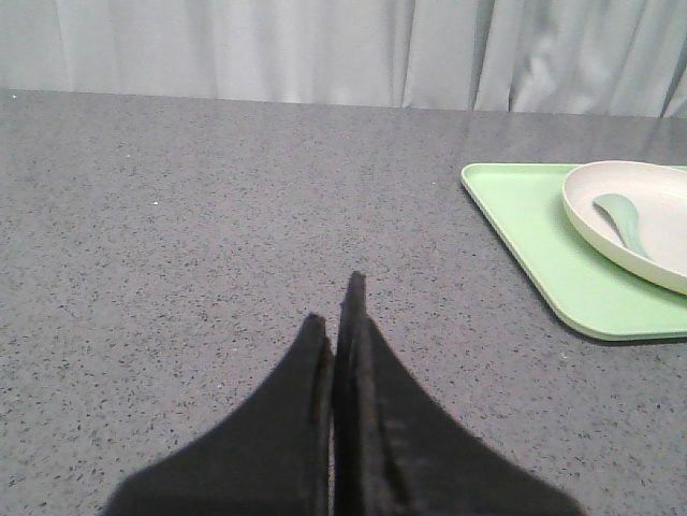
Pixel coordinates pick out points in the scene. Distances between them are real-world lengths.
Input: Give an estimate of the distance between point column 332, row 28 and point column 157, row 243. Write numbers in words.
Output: fifteen inches
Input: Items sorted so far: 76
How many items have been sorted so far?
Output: So far, 76 items have been sorted.
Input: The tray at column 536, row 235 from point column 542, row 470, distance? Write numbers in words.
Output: nine inches
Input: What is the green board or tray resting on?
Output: the grey speckled surface
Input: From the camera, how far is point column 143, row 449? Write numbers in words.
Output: eleven inches
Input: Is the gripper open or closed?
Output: closed
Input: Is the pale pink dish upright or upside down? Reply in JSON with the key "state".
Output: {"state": "upright"}
